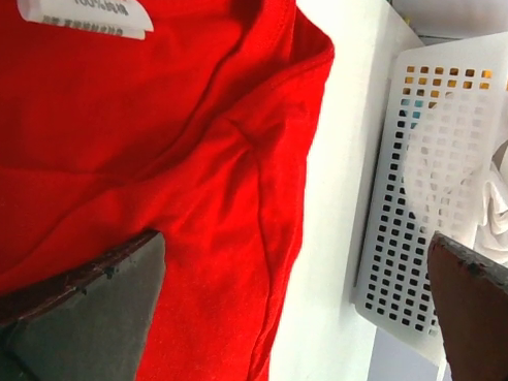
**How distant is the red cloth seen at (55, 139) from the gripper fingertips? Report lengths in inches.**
3.0

